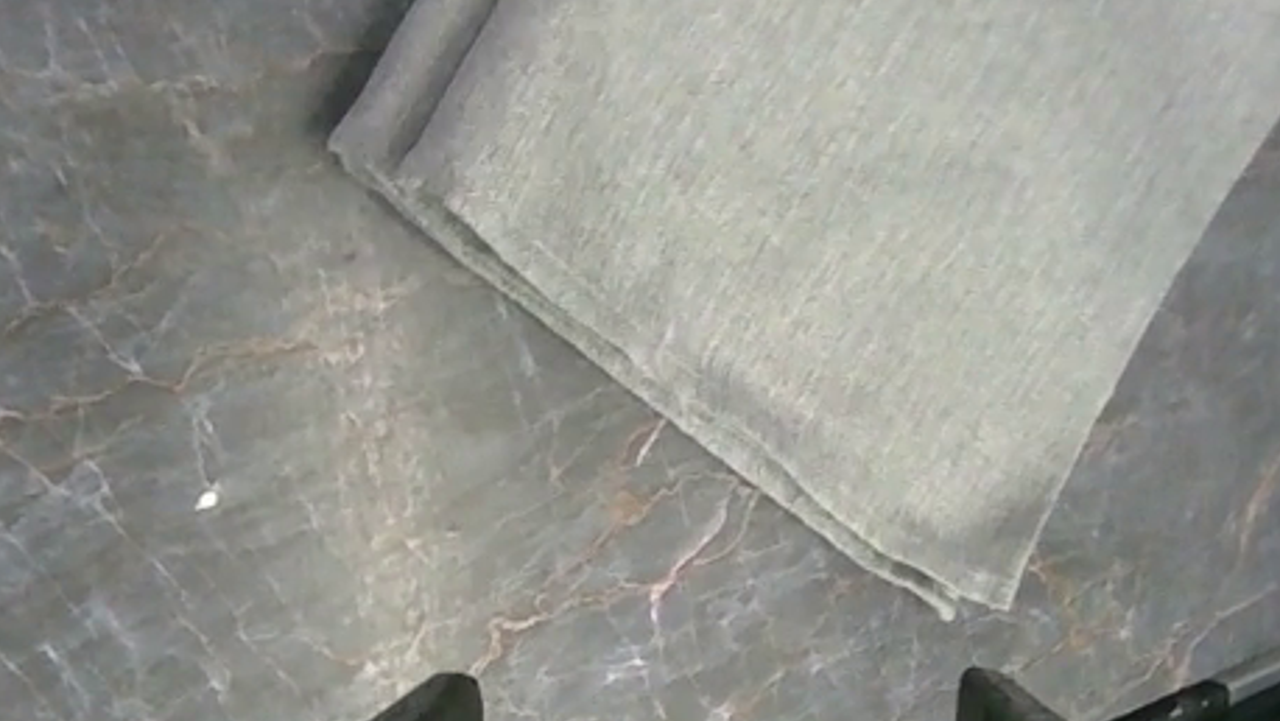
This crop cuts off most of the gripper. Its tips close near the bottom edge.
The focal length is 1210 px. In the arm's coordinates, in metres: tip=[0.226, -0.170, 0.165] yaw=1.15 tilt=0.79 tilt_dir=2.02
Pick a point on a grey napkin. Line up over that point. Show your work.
Grey napkin: pixel (820, 121)
Spot straight below the gripper: (337, 442)
Gap right in the picture ≈ 0.134 m
Gap up in the picture ≈ 0.070 m
Picture right, in the arm's axes = (cos(yaw), sin(yaw)) = (cos(1.15), sin(1.15)) = (0.408, 0.913)
Picture up, in the arm's axes = (-sin(yaw), cos(yaw)) = (-0.913, 0.408)
Move = gap right × picture right + gap up × picture up = 0.134 × (0.408, 0.913) + 0.070 × (-0.913, 0.408) = (-0.009, 0.151) m
Target = tip + move = (0.226, -0.170) + (-0.009, 0.151) = (0.217, -0.019) m
Distance to move = √((-0.009)² + 0.151²) = 0.151 m
Lined up to begin with (within 0.02 m)? 0.151 ≥ 0.02, so no
